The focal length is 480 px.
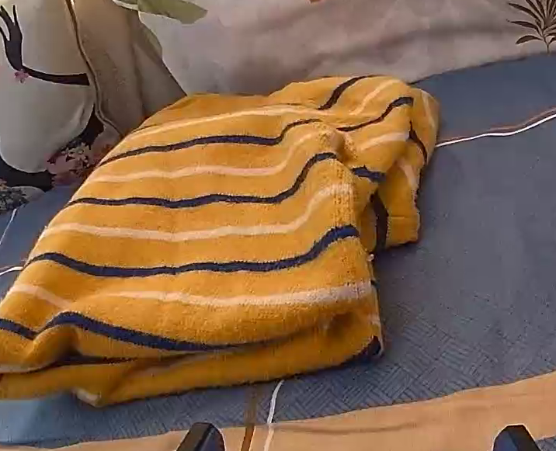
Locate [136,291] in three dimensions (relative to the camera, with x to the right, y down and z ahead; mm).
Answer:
(-63, 27, 203)

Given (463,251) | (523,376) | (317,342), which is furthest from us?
(463,251)

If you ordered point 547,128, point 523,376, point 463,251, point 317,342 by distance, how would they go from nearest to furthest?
point 523,376, point 317,342, point 463,251, point 547,128

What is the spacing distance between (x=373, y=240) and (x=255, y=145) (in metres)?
0.086

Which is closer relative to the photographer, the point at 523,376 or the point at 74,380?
the point at 523,376

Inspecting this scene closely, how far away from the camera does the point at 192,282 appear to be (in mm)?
201

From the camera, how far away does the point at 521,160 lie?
249 mm

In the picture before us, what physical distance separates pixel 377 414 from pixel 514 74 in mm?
332

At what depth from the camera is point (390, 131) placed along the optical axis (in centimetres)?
23.8

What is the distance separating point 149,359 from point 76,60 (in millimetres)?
378

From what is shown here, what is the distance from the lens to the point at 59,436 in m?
0.200

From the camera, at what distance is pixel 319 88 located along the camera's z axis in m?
0.290

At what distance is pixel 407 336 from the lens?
178mm

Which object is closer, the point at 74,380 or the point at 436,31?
the point at 74,380

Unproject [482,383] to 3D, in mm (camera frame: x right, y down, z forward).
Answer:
(69, 53, 145)

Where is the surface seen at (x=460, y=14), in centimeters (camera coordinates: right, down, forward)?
(15.4, -19.7, 38.2)

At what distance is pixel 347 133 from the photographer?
0.240 meters

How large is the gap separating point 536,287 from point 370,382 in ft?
0.257

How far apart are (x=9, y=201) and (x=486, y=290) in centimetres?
56.2

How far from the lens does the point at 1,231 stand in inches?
19.98

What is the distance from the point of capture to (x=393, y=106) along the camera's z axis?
0.255 metres

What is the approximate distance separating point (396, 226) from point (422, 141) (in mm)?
77

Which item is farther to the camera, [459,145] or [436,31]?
[436,31]
